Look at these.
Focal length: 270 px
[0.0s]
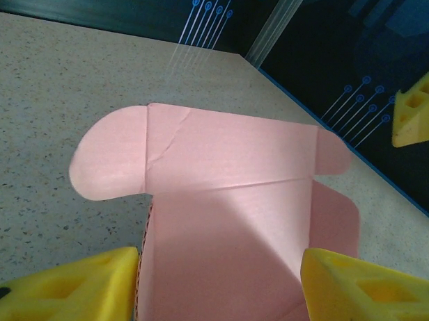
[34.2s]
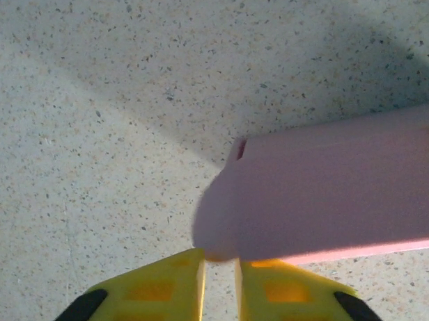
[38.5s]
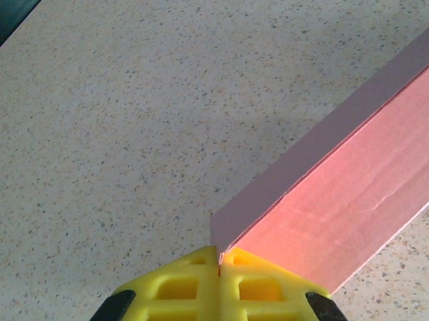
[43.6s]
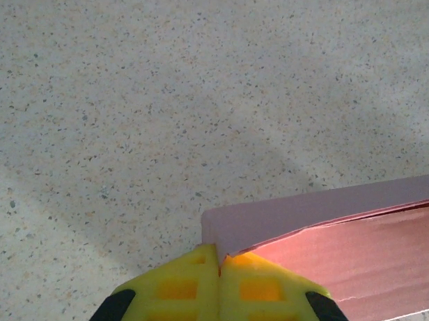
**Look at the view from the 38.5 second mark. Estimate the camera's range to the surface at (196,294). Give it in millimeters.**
64

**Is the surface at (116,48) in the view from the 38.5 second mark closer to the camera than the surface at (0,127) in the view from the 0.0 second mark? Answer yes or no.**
no

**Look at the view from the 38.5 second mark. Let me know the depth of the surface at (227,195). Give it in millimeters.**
220

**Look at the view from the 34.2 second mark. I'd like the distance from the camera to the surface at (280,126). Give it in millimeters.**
202

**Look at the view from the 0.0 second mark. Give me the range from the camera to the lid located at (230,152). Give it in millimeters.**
146

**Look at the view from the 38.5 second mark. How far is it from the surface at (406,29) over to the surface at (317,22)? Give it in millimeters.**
74

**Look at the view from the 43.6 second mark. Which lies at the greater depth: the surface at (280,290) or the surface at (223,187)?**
surface at (223,187)

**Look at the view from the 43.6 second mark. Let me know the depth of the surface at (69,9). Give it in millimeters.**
280

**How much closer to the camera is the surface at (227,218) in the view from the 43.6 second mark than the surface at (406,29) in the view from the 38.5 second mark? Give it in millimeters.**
123

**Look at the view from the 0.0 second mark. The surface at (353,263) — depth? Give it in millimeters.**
77

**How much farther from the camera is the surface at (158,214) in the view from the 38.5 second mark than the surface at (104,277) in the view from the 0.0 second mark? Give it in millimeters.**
162

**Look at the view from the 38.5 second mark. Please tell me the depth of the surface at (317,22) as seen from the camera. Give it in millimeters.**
257

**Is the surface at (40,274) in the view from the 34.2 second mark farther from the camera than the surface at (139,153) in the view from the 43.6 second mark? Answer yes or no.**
yes

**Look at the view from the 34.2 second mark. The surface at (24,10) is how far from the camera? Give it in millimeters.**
221

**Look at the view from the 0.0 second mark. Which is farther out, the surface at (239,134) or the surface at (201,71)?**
surface at (201,71)

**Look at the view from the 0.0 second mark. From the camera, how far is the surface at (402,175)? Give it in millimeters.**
619

